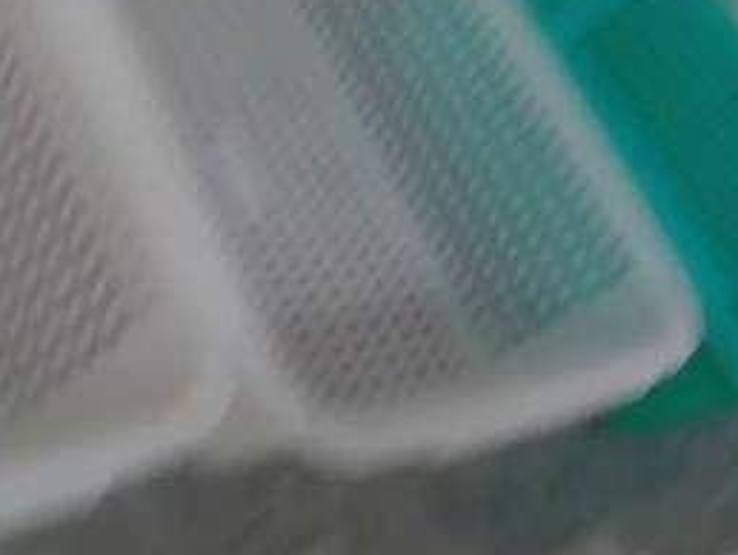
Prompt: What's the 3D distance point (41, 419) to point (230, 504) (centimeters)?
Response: About 10.0 centimeters.

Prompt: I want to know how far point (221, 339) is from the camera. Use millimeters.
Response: Estimated at 347 millimeters.

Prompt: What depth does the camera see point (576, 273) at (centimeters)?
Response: Estimated at 55.6 centimeters.

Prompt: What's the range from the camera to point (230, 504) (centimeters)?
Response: 44.9 centimeters or so.

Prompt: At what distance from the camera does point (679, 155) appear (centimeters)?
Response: 79.6 centimeters.

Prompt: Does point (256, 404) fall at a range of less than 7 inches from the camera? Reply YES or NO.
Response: NO.

